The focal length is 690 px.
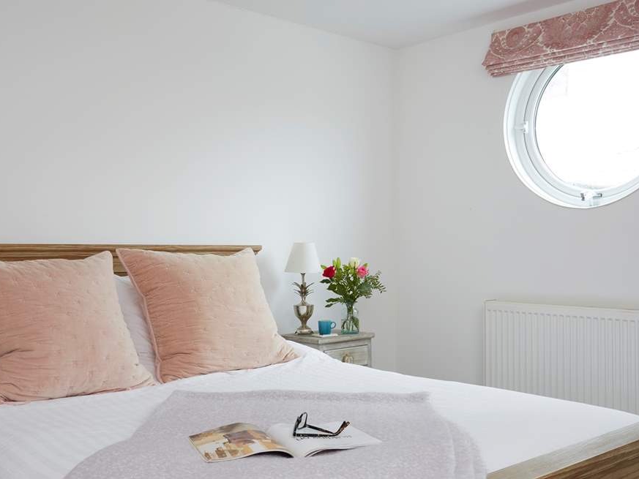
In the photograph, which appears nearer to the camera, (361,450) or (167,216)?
(361,450)

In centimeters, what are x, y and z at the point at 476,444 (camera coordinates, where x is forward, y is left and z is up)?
(158, -36, -47)

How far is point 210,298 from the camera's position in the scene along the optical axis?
260cm

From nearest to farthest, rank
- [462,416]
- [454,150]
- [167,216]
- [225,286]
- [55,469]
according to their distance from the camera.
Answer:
1. [55,469]
2. [462,416]
3. [225,286]
4. [167,216]
5. [454,150]

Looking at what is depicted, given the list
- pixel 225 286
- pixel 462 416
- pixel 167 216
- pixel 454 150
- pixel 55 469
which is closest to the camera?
pixel 55 469

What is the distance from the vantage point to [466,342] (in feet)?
12.7

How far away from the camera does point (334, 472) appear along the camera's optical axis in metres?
1.38

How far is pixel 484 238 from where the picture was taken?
149 inches

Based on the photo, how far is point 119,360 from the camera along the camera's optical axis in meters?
2.26

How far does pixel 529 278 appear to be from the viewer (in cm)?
358

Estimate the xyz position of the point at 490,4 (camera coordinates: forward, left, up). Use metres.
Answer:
(3.47, -0.85, 1.18)

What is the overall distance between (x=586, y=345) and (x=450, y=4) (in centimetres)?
179

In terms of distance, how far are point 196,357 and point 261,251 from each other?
3.93 feet

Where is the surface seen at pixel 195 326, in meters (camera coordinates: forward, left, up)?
(2.52, 0.45, -0.32)

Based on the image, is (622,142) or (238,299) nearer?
(238,299)

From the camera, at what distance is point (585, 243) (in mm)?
3366

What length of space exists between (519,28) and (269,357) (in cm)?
215

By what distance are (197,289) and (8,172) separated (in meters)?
0.93

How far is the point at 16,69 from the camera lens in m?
2.78

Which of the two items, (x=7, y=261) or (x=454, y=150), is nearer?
(x=7, y=261)

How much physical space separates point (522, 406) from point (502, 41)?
2.25 m

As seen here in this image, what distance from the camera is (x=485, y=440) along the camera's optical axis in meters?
1.67

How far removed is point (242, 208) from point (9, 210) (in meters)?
1.14
